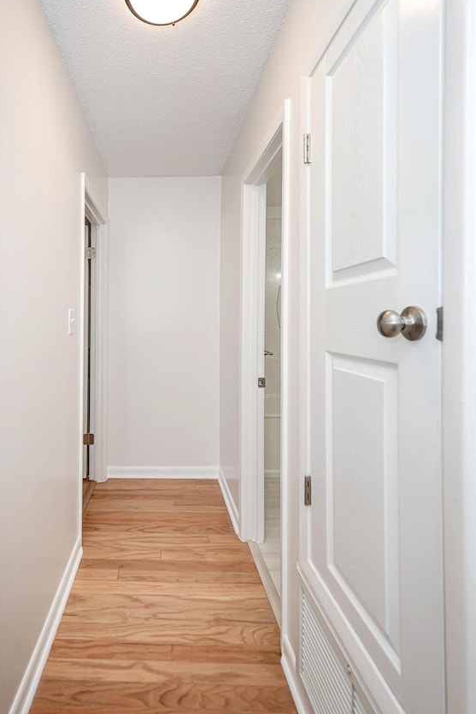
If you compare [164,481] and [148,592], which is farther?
[164,481]

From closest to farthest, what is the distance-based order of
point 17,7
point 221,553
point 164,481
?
1. point 17,7
2. point 221,553
3. point 164,481

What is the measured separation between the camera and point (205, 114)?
2.61 metres

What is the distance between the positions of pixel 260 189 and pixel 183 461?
7.23 feet

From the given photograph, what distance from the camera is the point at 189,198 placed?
374 centimetres

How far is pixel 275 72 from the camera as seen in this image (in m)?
1.94

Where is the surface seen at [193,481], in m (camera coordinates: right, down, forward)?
(-0.36, 0.99, 3.67)

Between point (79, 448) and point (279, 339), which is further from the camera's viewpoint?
point (279, 339)

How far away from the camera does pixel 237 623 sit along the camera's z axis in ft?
6.04

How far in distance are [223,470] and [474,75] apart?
3164 mm

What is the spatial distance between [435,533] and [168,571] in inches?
71.5

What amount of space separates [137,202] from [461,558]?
3.59 meters

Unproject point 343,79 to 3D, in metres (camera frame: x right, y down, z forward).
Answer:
(0.25, -0.66, 1.14)

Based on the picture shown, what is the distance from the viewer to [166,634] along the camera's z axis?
176 centimetres

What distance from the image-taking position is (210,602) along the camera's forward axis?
1.98 metres

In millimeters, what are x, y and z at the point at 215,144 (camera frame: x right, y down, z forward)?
(-145, -1377, 3065)

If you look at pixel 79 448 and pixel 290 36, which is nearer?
pixel 290 36

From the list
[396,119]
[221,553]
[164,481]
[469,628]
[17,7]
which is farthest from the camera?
[164,481]

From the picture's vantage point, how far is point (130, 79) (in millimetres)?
2234

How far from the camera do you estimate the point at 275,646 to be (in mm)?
1708

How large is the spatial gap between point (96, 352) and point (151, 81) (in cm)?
193

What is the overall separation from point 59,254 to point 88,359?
1.66 metres

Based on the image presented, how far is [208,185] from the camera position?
3741mm
